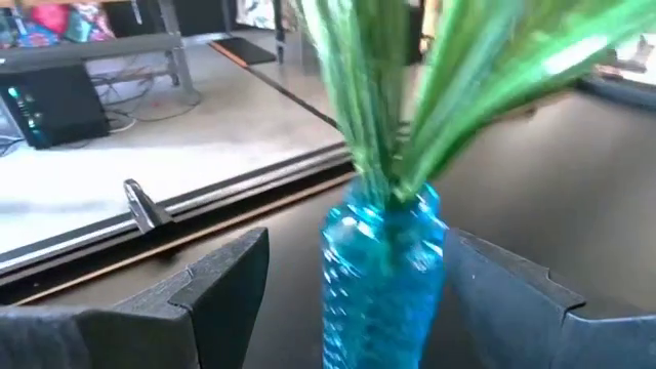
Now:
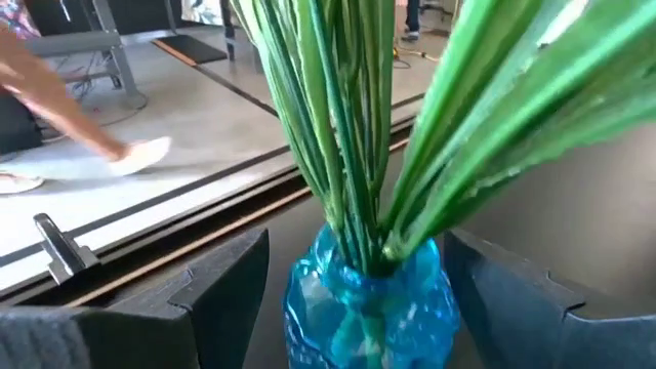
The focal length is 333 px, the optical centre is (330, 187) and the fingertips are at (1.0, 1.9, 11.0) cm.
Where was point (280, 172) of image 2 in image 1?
[316, 163]
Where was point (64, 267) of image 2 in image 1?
[147, 221]
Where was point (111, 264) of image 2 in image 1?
[181, 224]
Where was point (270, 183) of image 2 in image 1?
[307, 171]
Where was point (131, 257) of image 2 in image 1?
[196, 220]
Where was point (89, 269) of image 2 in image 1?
[165, 225]
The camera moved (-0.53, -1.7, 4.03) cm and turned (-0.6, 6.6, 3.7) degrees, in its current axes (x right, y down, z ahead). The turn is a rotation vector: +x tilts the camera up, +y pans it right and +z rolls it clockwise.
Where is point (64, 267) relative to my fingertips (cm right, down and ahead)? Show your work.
Match in image 1: (147, 221)
Lens distortion: small
Without the rotation = (147, 221) rotated by (0.6, -6.6, -3.7) degrees = (96, 234)
Parallax in y = 234 - 267 = -33 px
Pixels from centre = 234 - 187 = 47 px
Depth = (focal length * move down - pixels from centre * move ahead) / parallax = (333 * (-1.7) - 47 * 4.03) / (-33) = (-566.1 - 189.41) / (-33) = -755.51 / (-33) = 22.9 cm
Right of the camera: about -18.6 cm
Down from the camera: about 5.5 cm
From the fingertips = (right, down, depth) - fingertips = (-18.6, 5.5, 22.9) - (1.0, 1.9, 11.0) = (-19.6, 3.6, 11.9) cm
If I closed now, would that point be between the fingertips? no
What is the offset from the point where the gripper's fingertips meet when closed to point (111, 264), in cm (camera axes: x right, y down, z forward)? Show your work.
Match in image 1: (181, 224)
Lens distortion: small
Without the rotation = (181, 224) rotated by (0.6, -6.6, -3.7) degrees = (135, 234)
Parallax in y = 234 - 264 = -30 px
Pixels from centre = 234 - 187 = 47 px
Depth = (focal length * move down - pixels from centre * move ahead) / parallax = (333 * (-1.7) - 47 * 4.03) / (-30) = (-566.1 - 189.41) / (-30) = -755.51 / (-30) = 25.2 cm
Right of the camera: about -16.8 cm
Down from the camera: about 5.9 cm
From the fingertips = (right, down, depth) - fingertips = (-16.8, 5.9, 25.2) - (1.0, 1.9, 11.0) = (-17.8, 4.0, 14.2) cm
If I closed now, would that point be between the fingertips? no
